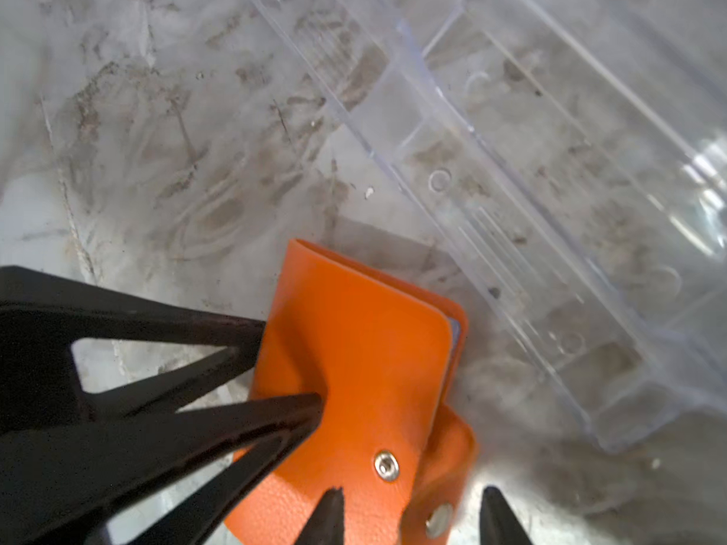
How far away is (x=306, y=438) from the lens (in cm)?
13.3

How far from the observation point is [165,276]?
0.201 meters

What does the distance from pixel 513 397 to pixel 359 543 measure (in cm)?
6.4

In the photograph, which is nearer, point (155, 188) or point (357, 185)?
point (357, 185)

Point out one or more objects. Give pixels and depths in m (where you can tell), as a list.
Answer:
- clear acrylic stand (619,240)
- stud (388,464): 0.119 m
- card holder (362,362): 0.126 m

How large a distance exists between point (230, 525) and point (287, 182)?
0.402 ft

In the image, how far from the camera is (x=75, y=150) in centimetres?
24.1

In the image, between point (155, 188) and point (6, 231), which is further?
point (6, 231)

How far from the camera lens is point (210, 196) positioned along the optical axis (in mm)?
186

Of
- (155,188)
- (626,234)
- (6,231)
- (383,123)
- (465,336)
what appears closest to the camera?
(626,234)

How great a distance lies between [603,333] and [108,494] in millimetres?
119

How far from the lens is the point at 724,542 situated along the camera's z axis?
3.44 inches

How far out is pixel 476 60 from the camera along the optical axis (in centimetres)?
12.4

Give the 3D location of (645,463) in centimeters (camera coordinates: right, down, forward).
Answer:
(7.6, 4.8, 9.7)

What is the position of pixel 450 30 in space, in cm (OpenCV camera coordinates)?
(2.9, -7.4, 12.8)

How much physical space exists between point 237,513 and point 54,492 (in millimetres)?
85

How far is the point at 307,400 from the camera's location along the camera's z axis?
0.129m

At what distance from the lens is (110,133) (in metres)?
0.225
